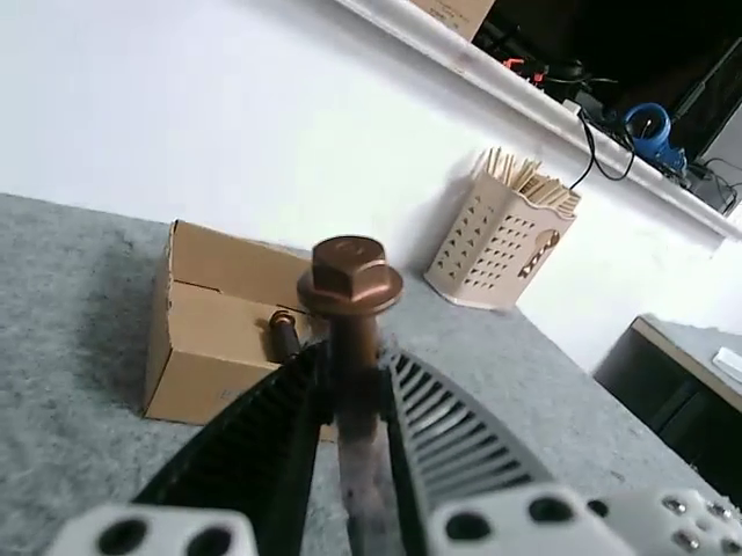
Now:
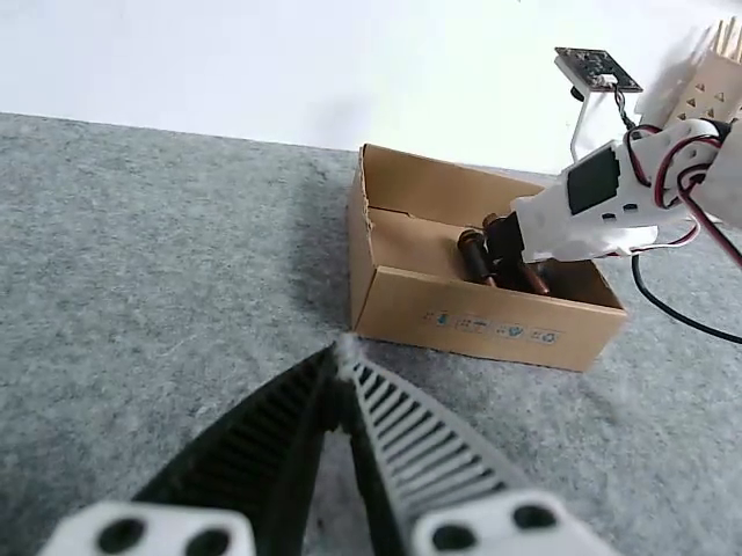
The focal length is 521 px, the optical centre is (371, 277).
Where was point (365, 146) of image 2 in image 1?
[177, 222]
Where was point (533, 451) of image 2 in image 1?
[319, 527]
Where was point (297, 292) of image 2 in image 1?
[83, 369]
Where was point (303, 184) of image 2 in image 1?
[105, 253]
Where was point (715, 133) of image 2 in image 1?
moved
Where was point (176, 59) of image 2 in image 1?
out of view
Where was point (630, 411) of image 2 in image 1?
hidden
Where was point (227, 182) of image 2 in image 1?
[14, 245]
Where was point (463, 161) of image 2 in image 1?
[279, 242]
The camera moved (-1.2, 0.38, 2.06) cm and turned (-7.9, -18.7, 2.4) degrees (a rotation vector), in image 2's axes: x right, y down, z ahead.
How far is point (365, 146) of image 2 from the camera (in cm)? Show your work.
Match in image 1: (177, 222)
Lens distortion: small
Corrected for the turn = (177, 222) rotated by (7.9, 18.7, -2.4) degrees = (350, 158)
Disparity in x = 350 - 365 = -15 px
Pixels from centre = 350 - 371 = -21 px
Depth = (focal length × move right - pixels from centre × move ahead) / disparity = (521 × (-1.2) - (-21) × 2.06) / (-15) = (-625.2 - (-43.26)) / (-15) = -581.94 / (-15) = 38.8 cm
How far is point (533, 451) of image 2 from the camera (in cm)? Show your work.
Match in image 1: (319, 527)
Lens distortion: small
Corrected for the turn = (319, 527) rotated by (7.9, 18.7, -2.4) degrees = (499, 446)
Disparity in x = 499 - 533 = -34 px
Pixels from centre = 499 - 371 = 128 px
Depth = (focal length × move right - pixels from centre × move ahead) / disparity = (521 × (-1.2) - 128 × 2.06) / (-34) = (-625.2 - 263.68) / (-34) = -888.88 / (-34) = 26.1 cm
